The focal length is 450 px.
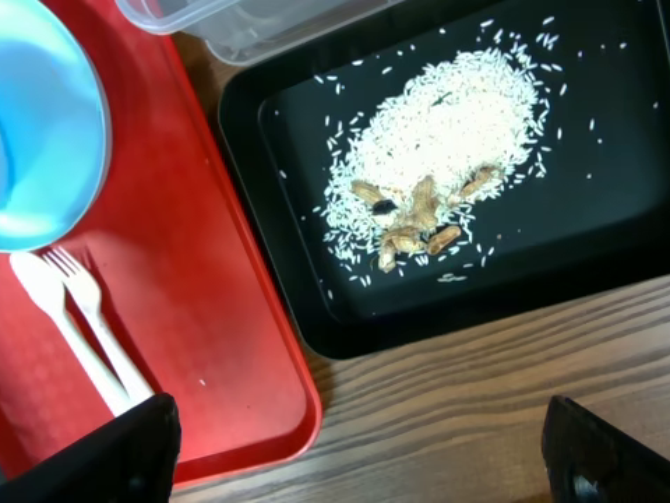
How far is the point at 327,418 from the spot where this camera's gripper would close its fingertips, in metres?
0.270

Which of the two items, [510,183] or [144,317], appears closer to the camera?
[510,183]

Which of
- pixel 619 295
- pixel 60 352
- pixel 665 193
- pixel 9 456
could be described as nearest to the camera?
pixel 665 193

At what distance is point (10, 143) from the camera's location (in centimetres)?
33.2

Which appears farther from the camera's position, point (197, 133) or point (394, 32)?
point (197, 133)

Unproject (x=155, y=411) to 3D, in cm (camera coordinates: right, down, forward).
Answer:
(-3.4, 3.0, 8.7)

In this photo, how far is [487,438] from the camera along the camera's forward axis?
0.326 m

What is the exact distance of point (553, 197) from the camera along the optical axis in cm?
27.7

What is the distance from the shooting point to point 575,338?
0.297 meters

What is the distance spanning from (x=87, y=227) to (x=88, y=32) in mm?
136

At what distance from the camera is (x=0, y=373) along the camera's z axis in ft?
1.306

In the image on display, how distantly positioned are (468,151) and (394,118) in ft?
0.167

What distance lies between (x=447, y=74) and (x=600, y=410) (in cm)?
25.0

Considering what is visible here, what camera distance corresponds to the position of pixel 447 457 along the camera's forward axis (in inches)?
13.23

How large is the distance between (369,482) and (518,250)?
0.704 ft

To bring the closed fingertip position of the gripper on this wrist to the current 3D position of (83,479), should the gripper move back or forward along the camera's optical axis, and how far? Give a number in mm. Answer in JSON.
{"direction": "back", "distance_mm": 29}

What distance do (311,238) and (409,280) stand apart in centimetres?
7.3

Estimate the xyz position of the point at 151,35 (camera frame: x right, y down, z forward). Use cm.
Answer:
(-12.1, -14.3, 30.5)

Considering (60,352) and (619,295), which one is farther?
(60,352)

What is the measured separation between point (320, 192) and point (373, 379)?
0.142m

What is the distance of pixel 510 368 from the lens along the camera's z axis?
0.311m

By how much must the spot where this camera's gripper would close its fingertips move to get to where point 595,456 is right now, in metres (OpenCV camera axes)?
(0.038, -0.001, -0.023)

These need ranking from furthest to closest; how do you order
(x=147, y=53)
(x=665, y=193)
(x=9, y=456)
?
(x=9, y=456) > (x=147, y=53) > (x=665, y=193)

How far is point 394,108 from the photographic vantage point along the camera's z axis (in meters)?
0.283

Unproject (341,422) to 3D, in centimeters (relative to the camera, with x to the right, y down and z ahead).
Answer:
(0.6, 13.1, 34.7)

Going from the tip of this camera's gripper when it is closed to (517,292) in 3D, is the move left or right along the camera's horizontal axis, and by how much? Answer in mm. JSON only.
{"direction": "right", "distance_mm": 115}

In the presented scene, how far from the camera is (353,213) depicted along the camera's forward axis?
11.97 inches
